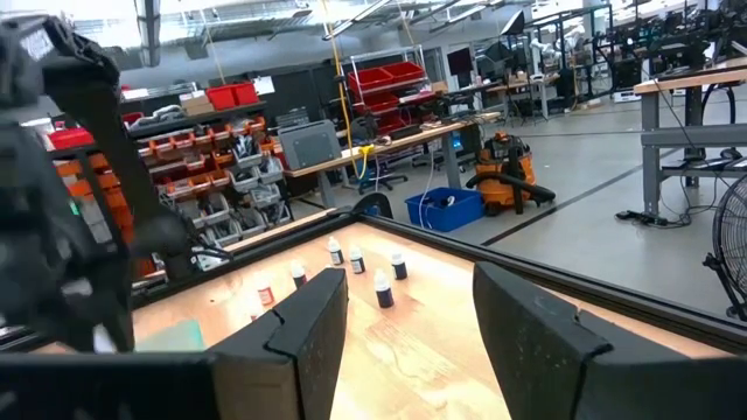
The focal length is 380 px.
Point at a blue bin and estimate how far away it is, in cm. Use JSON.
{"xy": [449, 217], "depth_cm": 283.6}
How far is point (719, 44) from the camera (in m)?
2.12
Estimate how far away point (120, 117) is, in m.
0.54
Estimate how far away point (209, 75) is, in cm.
478.3
